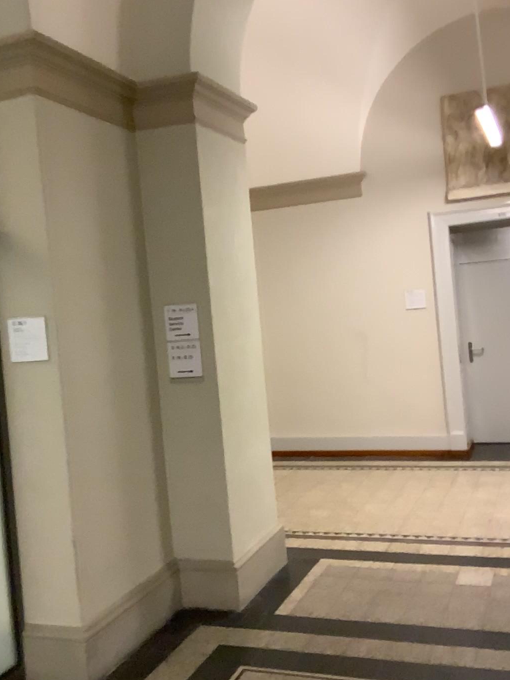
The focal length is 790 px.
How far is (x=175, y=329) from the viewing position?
14.6ft

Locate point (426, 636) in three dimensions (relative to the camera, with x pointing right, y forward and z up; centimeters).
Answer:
(83, 390, -143)

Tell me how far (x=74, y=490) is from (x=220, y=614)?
123 cm

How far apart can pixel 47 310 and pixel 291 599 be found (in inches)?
84.1

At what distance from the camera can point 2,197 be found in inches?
144

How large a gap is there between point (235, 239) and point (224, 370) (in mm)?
843

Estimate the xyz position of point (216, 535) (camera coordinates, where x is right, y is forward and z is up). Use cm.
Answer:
(-22, 458, -112)

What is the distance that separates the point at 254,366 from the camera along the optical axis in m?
4.99

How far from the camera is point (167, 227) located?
4454 millimetres

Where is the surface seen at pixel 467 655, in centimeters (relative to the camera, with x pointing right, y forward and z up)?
(96, 367, -143)

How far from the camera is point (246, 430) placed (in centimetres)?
488

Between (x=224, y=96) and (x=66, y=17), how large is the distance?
3.44 feet

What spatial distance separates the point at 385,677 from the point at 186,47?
3.38 metres

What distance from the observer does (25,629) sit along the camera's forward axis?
379 cm

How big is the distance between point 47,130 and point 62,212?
40 cm

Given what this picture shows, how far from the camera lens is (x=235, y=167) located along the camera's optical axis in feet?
15.9

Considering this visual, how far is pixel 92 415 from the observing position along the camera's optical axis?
3.90 metres

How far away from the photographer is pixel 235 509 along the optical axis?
15.3 ft
